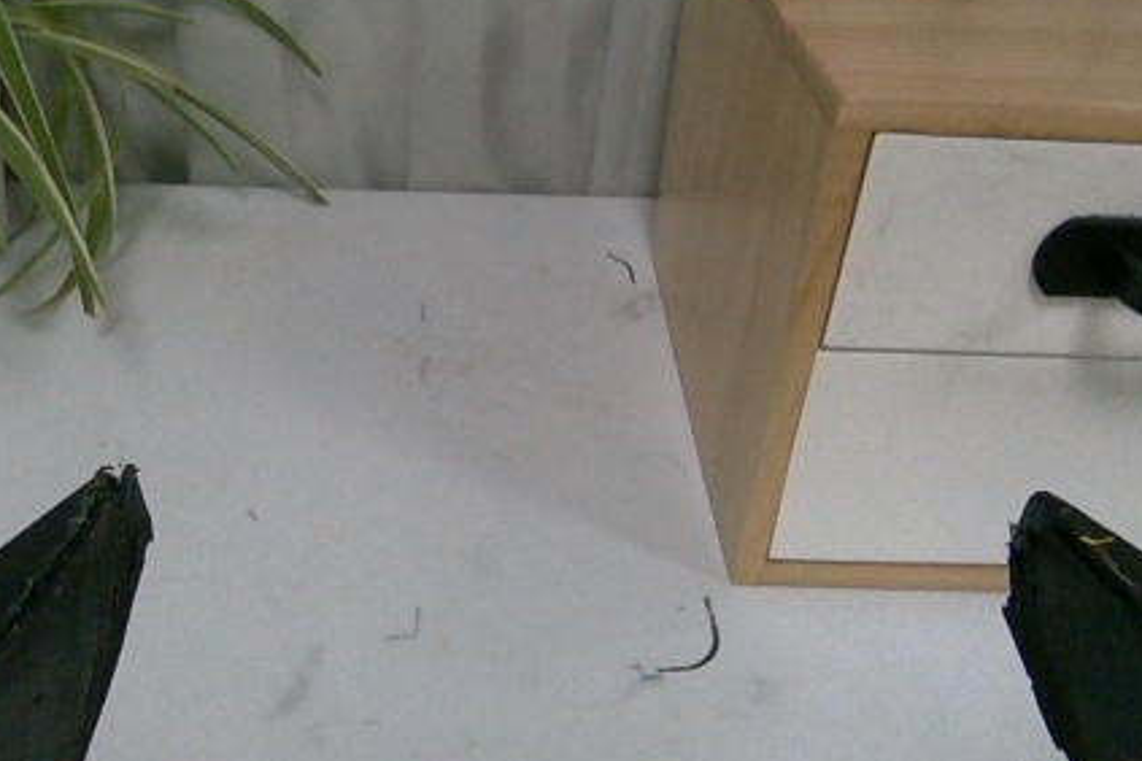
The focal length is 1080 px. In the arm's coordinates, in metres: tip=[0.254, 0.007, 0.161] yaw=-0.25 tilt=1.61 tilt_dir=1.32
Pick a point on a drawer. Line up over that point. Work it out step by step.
Drawer: at (954, 214)
Spot straight below the gripper: below the image
Gap right in the image ≈ 0.149 m
Gap up in the image ≈ 0.223 m
Image right, in the arm's axes = (cos(yaw), sin(yaw)) = (cos(-0.25), sin(-0.25)) = (0.969, -0.247)
Image up, in the arm's axes = (-sin(yaw), cos(yaw)) = (0.247, 0.969)
Move = gap right × image right + gap up × image up = 0.149 × (0.969, -0.247) + 0.223 × (0.247, 0.969) = (0.199, 0.179) m
Target = tip + move = (0.254, 0.007) + (0.199, 0.179) = (0.453, 0.186) m
Distance to move = √(0.199² + 0.179²) = 0.268 m
Lined up already (within 0.02 m)? 0.268 ≥ 0.02, so no
